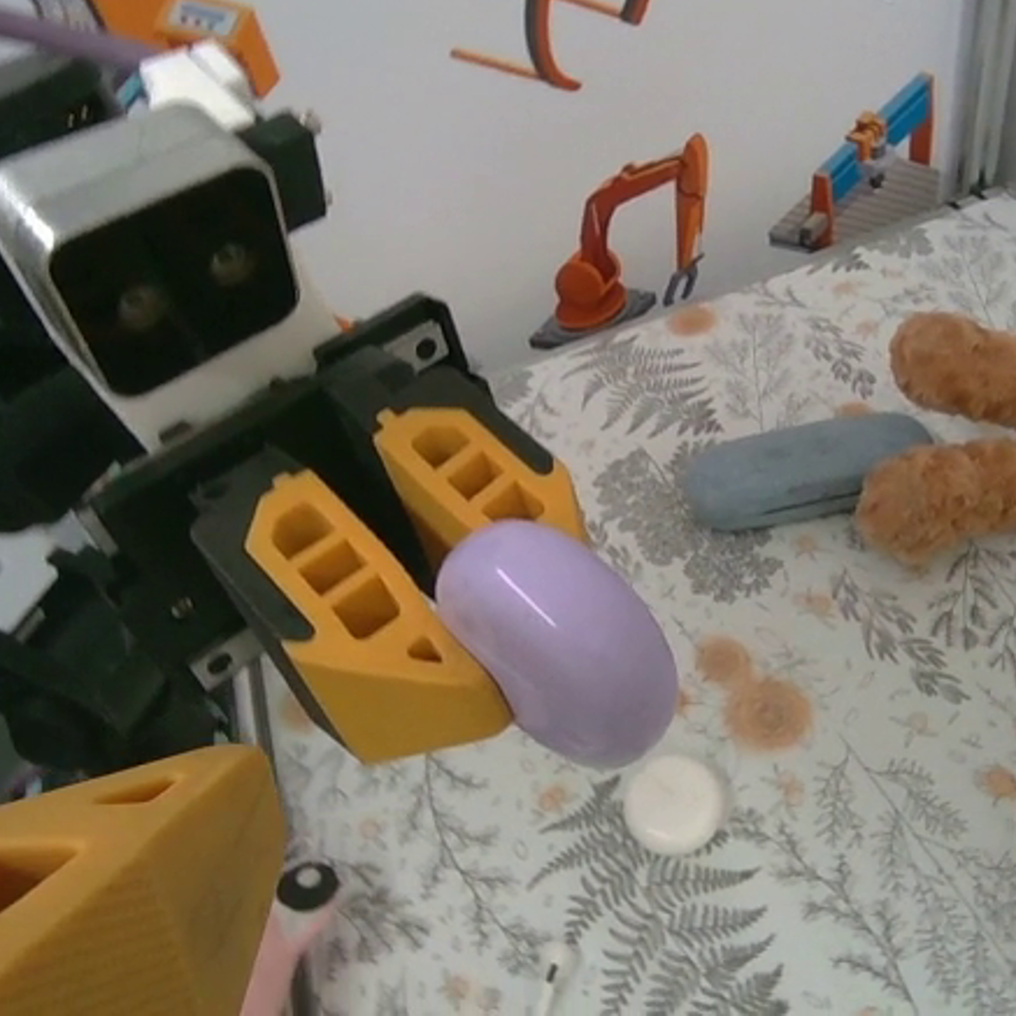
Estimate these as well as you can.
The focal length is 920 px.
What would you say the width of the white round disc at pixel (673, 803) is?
2 in

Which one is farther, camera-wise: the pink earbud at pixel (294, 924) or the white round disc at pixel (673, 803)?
the white round disc

